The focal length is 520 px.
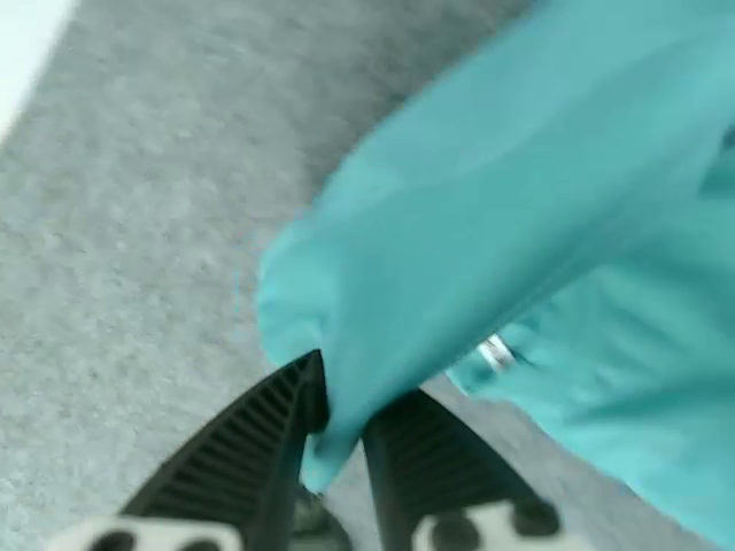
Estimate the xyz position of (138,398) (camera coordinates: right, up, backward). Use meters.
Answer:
(-0.113, -0.065, -0.268)

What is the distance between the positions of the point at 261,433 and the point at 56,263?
20.5cm

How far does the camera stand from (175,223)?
9.56 inches

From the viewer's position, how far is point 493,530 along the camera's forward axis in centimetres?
7.5

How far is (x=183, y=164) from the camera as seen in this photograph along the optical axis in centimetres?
23.7

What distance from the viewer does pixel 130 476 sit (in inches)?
11.34

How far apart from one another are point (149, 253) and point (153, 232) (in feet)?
0.033

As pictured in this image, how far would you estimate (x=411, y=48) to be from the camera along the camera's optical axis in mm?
212

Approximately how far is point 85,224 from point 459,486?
0.743 feet

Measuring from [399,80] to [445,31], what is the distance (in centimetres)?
2.5

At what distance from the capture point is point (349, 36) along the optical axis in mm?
214

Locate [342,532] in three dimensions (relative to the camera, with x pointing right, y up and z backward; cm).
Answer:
(-0.7, -12.3, -24.9)

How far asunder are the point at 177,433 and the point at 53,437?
0.236 ft

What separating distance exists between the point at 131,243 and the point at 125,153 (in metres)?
0.042

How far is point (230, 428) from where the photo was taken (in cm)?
10.2

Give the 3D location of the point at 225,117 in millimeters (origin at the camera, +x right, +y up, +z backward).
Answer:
(-58, 68, -229)

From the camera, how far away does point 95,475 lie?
0.289 meters

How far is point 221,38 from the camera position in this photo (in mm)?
221
